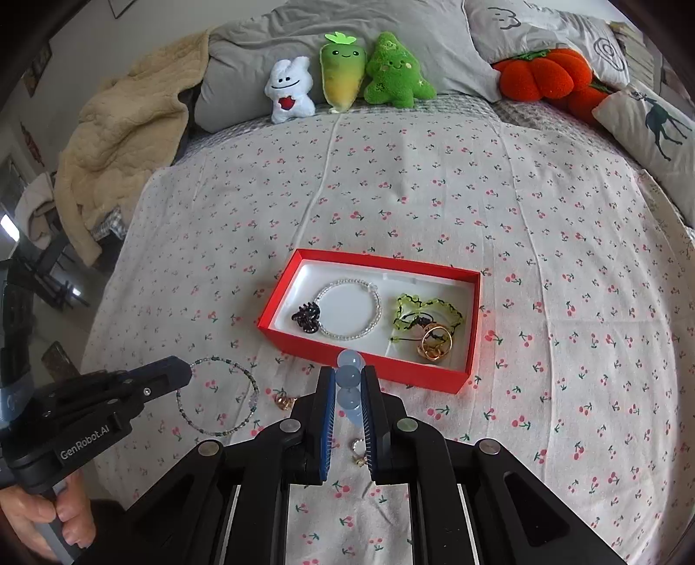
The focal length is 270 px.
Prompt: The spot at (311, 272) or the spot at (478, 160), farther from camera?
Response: spot at (478, 160)

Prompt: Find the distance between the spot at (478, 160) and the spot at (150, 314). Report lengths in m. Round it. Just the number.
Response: 0.55

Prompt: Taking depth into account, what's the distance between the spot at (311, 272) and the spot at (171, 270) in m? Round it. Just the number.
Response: 0.27

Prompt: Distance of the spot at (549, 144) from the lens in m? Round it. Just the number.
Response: 0.31

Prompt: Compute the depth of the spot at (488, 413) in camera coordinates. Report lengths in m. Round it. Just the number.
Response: 0.19

